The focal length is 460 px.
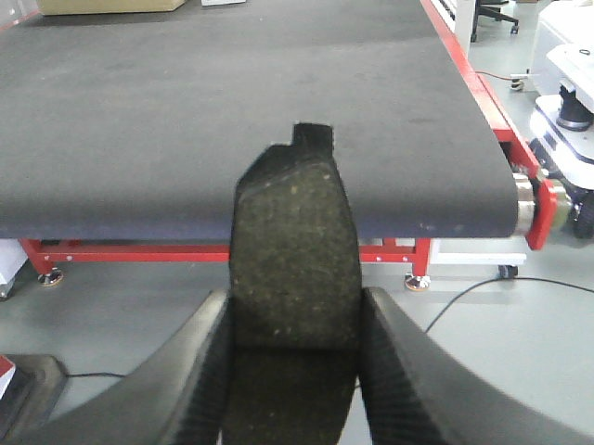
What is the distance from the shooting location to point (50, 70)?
1.020 metres

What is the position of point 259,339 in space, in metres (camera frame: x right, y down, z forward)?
(-0.010, 0.034, 0.118)

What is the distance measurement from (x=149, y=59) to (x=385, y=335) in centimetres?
106.5

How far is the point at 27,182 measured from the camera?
651 millimetres

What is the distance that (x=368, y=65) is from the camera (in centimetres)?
91.7

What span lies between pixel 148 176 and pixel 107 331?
43.41 inches

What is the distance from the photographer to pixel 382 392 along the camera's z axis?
3.79 inches

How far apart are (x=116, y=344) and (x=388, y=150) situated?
123.6 centimetres

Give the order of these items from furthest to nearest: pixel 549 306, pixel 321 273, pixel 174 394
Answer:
pixel 549 306 > pixel 321 273 > pixel 174 394

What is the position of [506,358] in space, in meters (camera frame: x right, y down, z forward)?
(0.624, 0.453, 1.378)

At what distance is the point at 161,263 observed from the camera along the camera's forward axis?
5.905ft

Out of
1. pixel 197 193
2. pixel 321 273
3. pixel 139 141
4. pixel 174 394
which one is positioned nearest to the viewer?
pixel 174 394

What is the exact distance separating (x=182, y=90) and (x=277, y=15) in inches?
20.91

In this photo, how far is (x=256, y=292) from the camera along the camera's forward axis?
11.7 cm

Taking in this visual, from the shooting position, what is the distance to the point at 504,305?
1536 mm

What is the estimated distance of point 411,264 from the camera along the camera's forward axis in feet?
5.602

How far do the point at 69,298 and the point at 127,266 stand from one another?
0.228m

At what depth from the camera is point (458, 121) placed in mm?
698

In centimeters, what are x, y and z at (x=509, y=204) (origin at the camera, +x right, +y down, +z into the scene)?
(26.8, -0.3, 58.3)

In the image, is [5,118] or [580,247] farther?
[580,247]

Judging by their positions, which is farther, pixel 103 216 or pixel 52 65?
pixel 52 65

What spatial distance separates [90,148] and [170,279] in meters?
1.090

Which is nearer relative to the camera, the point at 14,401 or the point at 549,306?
the point at 14,401
